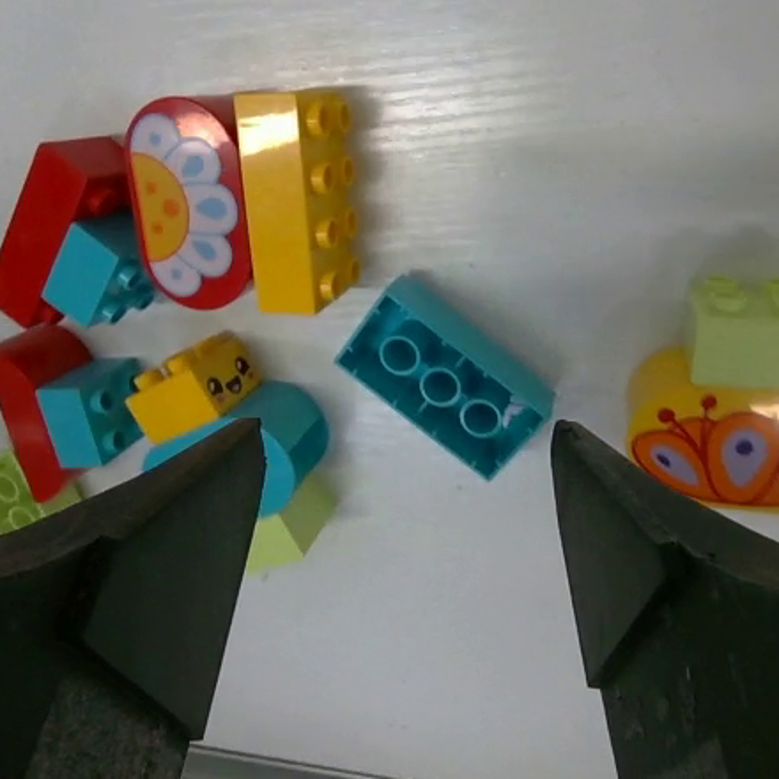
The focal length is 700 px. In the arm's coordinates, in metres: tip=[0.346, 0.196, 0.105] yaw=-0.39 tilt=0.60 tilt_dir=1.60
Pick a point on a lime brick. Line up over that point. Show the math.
Lime brick: at (753, 330)
Spot straight below the gripper: (477, 337)
Gap right in the picture ≈ 0.076 m
Gap up in the picture ≈ 0.013 m
Picture right, in the arm's axes = (cos(yaw), sin(yaw)) = (cos(-0.39), sin(-0.39)) = (0.925, -0.380)
Picture up, in the arm's axes = (-sin(yaw), cos(yaw)) = (0.380, 0.925)
Move = gap right × picture right + gap up × picture up = 0.076 × (0.925, -0.380) + 0.013 × (0.380, 0.925) = (0.075, -0.017) m
New position = tip + move = (0.346, 0.196) + (0.075, -0.017) = (0.421, 0.179) m
Length of the move = √(0.075² + (-0.017)²) = 0.077 m
Lined up before the move (within 0.02 m)? 0.077 ≥ 0.02, so no
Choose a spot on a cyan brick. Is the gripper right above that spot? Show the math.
Cyan brick: at (441, 385)
Spot straight below the gripper: (477, 337)
Gap right in the picture ≈ -0.011 m
Gap up in the picture ≈ -0.016 m
Picture right, in the arm's axes = (cos(yaw), sin(yaw)) = (cos(-0.39), sin(-0.39)) = (0.925, -0.380)
Picture up, in the arm's axes = (-sin(yaw), cos(yaw)) = (0.380, 0.925)
Move = gap right × picture right + gap up × picture up = -0.011 × (0.925, -0.380) + (-0.016) × (0.380, 0.925) = (-0.016, -0.011) m
New position = tip + move = (0.346, 0.196) + (-0.016, -0.011) = (0.330, 0.185) m
Length of the move = √((-0.016)² + (-0.011)²) = 0.019 m
Lined up (within 0.02 m)? 0.019 < 0.02, so yes
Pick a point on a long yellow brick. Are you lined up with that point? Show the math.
Long yellow brick: at (296, 199)
Spot straight below the gripper: (477, 337)
Gap right in the picture ≈ -0.049 m
Gap up in the picture ≈ 0.043 m
Picture right, in the arm's axes = (cos(yaw), sin(yaw)) = (cos(-0.39), sin(-0.39)) = (0.925, -0.380)
Picture up, in the arm's axes = (-sin(yaw), cos(yaw)) = (0.380, 0.925)
Move = gap right × picture right + gap up × picture up = -0.049 × (0.925, -0.380) + 0.043 × (0.380, 0.925) = (-0.029, 0.058) m
New position = tip + move = (0.346, 0.196) + (-0.029, 0.058) = (0.317, 0.254) m
Length of the move = √((-0.029)² + 0.058²) = 0.065 m
Lined up (within 0.02 m)? 0.065 ≥ 0.02, so no
